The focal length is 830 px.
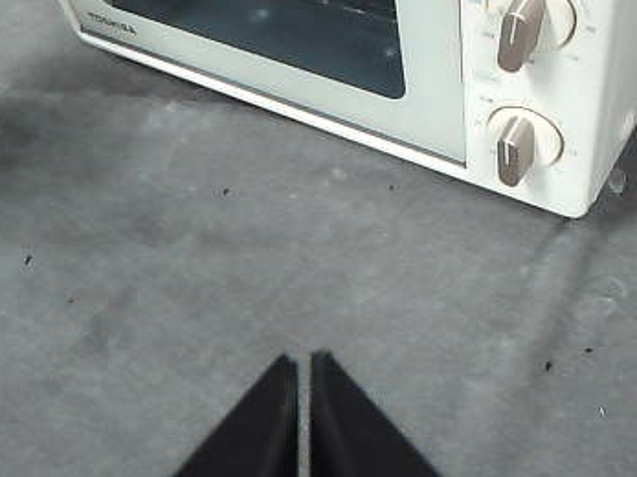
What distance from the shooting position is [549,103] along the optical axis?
35.8 cm

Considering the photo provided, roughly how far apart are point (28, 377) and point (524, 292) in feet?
0.87

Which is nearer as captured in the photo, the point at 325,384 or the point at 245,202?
the point at 325,384

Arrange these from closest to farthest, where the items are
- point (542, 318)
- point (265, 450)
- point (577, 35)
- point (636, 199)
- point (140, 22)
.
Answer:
1. point (265, 450)
2. point (577, 35)
3. point (542, 318)
4. point (636, 199)
5. point (140, 22)

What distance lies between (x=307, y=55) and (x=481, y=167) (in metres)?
0.11

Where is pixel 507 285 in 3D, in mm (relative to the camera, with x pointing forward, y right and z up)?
(432, 97, -24)

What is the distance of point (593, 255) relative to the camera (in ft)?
1.42

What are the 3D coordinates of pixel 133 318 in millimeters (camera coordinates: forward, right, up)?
(456, -102, -44)

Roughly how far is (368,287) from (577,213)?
11.3 cm

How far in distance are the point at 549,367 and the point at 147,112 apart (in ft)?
1.00

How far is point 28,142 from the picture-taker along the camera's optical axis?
0.55 meters

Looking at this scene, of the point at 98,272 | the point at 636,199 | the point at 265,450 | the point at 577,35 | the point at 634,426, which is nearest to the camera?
the point at 265,450

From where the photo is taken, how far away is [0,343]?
0.46 m

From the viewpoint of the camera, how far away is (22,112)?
0.57 metres

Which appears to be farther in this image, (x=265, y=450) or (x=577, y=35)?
(x=577, y=35)

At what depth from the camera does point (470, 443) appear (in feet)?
1.28

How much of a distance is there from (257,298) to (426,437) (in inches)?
4.61

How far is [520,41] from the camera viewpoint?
316mm

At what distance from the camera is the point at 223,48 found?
492 millimetres

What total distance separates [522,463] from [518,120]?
0.15 m

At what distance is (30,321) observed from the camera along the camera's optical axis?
467 millimetres

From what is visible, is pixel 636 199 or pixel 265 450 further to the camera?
pixel 636 199

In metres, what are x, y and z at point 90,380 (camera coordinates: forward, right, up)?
(0.439, -0.120, -0.074)
